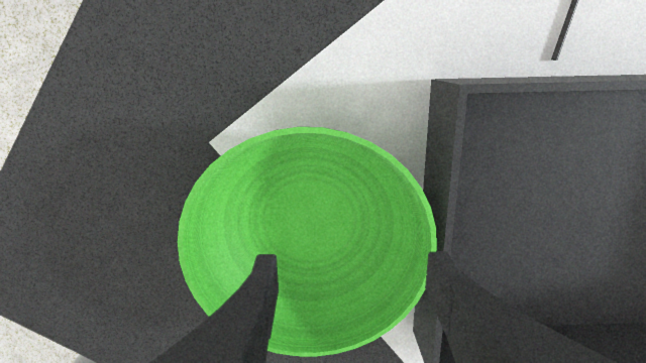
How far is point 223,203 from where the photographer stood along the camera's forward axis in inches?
9.07

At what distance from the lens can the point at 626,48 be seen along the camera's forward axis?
0.726 ft

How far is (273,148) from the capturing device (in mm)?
217

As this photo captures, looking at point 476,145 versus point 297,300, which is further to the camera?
point 297,300

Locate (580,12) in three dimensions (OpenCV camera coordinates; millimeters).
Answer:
(152, -99, 214)

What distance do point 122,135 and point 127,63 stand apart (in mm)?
46

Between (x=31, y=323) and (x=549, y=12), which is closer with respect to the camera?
(x=549, y=12)

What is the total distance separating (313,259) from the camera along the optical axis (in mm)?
260

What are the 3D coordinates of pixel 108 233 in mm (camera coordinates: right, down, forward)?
(-151, 37, 256)

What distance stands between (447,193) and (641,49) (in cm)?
15.3

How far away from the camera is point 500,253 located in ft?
0.86

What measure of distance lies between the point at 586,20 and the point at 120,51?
278mm

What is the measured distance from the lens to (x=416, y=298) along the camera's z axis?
8.67 inches

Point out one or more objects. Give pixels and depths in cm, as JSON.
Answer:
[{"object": "tray", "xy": [543, 203], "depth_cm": 25.0}, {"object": "bowl", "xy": [316, 232], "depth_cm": 25.4}]

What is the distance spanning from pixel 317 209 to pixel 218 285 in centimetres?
8.1

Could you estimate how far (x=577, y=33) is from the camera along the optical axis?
0.715ft

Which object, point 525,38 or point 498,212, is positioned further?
point 498,212

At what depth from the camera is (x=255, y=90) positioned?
226mm
